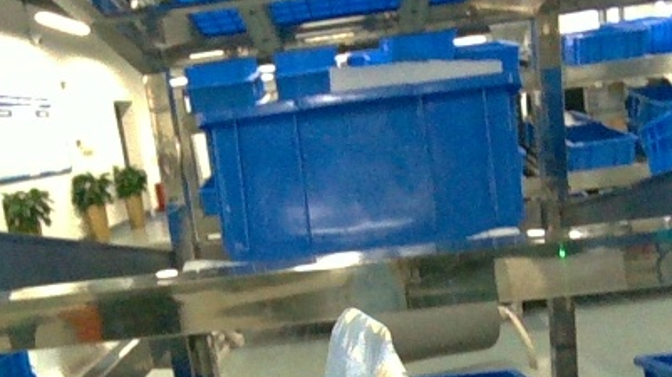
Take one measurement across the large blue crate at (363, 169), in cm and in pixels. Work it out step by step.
Real span ≈ 32.6 cm
Edge pixels: (217, 187), (517, 152)
Span in pixels = √((517 - 217)² + (187 - 152)²) = 302 px
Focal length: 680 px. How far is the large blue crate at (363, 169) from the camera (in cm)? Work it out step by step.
Depth = focal length · real span / span in pixels = 680 · 32.6 / 302 = 73.4 cm
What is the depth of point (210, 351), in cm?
119.3
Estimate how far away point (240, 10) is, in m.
0.94
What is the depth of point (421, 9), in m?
0.99
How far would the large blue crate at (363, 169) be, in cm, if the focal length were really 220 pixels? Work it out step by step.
Depth = focal length · real span / span in pixels = 220 · 32.6 / 302 = 23.7 cm
